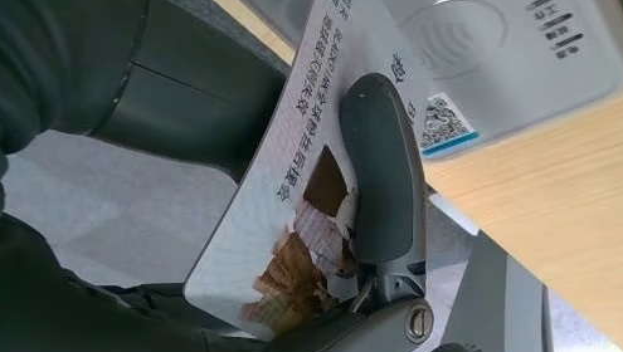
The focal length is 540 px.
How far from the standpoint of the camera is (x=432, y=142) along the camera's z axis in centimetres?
19.9

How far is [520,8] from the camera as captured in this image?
0.15 metres

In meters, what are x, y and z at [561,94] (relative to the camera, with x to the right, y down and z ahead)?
(0.082, -0.027, 0.170)

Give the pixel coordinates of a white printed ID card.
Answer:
(282, 203)

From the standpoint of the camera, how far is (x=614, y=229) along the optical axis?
10.81 inches

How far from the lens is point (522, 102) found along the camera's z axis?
17.6cm

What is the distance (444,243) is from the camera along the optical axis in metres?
1.67

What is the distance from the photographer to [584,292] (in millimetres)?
331

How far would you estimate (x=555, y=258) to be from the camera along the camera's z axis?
30.4 cm

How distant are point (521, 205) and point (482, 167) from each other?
0.04m

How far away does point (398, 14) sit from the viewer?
15.7 cm

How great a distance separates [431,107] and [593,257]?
0.600ft

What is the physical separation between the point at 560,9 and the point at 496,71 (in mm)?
28

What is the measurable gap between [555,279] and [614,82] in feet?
0.65

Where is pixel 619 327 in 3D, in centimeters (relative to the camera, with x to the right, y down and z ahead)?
(22.7, 11.1, 36.6)
